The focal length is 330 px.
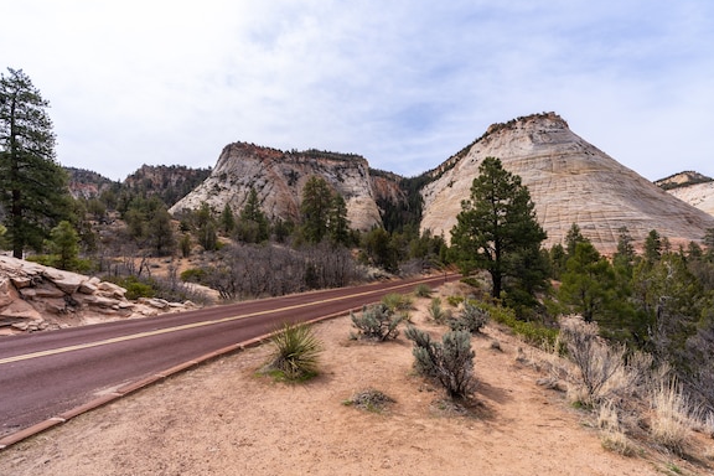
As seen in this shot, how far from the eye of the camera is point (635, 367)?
6792 mm

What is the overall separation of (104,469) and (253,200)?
62581 millimetres

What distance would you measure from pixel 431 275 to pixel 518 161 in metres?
43.0

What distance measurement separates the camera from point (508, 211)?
68.5ft

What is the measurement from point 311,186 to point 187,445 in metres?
39.0

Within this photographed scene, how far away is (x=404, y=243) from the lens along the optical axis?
61.6 meters

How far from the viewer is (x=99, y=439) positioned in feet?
12.1

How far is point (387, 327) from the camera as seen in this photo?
29.9 feet

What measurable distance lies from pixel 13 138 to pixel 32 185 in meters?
2.48

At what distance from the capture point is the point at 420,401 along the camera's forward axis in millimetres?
5084

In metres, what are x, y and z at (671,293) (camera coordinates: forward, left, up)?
(18.20, -17.19, -3.04)

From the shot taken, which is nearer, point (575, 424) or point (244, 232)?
point (575, 424)

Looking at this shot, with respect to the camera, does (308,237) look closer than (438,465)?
No

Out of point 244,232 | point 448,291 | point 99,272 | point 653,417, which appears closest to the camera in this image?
point 653,417

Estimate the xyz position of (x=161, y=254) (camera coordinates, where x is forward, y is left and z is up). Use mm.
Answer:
(43060, 25571, -2229)

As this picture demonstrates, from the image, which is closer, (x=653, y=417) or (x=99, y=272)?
(x=653, y=417)

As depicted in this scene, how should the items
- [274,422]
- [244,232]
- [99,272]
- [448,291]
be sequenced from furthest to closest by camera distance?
[244,232] → [448,291] → [99,272] → [274,422]

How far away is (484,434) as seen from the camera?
13.7ft

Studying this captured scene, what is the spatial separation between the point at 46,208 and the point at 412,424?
76.4ft

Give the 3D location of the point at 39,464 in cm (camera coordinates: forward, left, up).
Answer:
(324, 316, -225)

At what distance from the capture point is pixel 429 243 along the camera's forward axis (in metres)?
53.3

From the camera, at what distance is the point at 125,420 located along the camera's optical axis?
4.10 meters

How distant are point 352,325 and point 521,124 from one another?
82.7 m
